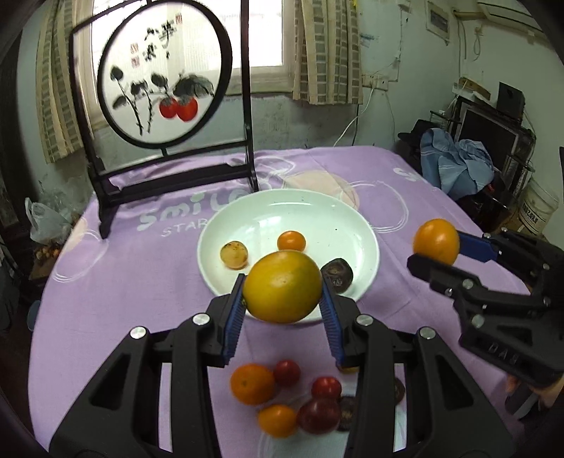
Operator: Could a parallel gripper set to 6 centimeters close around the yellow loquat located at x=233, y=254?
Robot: yes
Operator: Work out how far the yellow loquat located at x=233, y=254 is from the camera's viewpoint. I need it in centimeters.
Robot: 27.2
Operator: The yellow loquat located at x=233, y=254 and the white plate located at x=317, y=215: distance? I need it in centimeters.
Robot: 16.8
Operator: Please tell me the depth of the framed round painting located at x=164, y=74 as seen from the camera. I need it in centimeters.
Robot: 25.9
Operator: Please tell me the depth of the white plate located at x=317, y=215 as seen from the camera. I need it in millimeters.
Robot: 372
